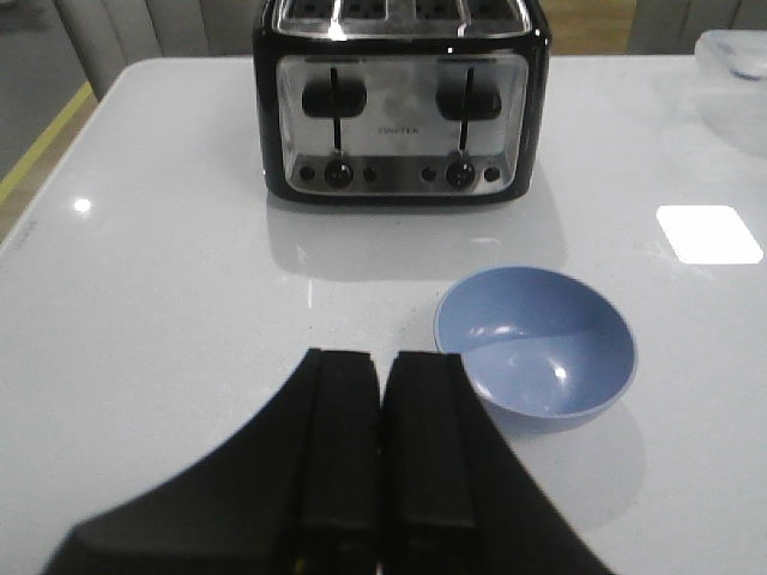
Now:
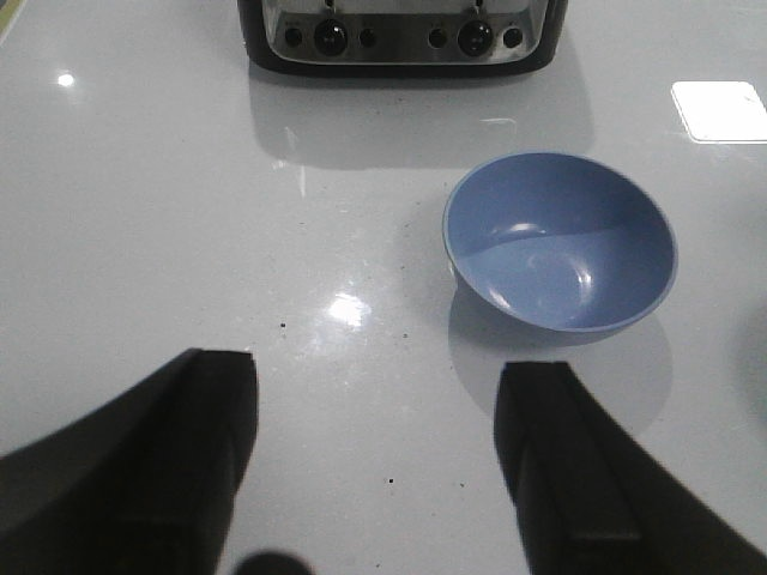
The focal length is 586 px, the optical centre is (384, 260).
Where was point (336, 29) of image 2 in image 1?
[343, 167]
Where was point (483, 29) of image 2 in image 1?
[466, 167]
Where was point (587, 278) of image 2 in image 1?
[563, 374]
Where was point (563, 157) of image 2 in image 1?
[536, 269]
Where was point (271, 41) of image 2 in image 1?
[288, 176]
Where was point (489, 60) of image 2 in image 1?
[473, 192]
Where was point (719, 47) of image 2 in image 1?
[673, 181]
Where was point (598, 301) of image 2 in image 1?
[573, 393]
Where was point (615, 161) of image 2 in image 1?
[586, 275]
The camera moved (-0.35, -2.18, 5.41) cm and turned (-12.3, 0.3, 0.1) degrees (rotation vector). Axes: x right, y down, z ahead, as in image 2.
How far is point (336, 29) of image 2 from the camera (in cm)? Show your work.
In image 1: (343, 167)
Lens distortion: small
With the camera's turn undone = (343, 167) rotated by (12.3, -0.3, -0.1) degrees = (337, 31)
Disparity in y = 31 - 29 = 2 px, too small to triangulate
Depth: about 46.7 cm
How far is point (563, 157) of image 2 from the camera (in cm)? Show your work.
In image 1: (536, 269)
Lens distortion: small
With the camera's turn undone = (536, 269) rotated by (12.3, -0.3, -0.1) degrees = (536, 141)
Disparity in x = 536 - 563 = -27 px
Pixels from centre = 536 - 384 = 152 px
Depth = (focal length * move right - pixels from centre * move ahead) / disparity = (586 * (-0.35) - 152 * 5.41) / (-27) = (-205.1 - 822.32) / (-27) = -1027.42 / (-27) = 38.1 cm
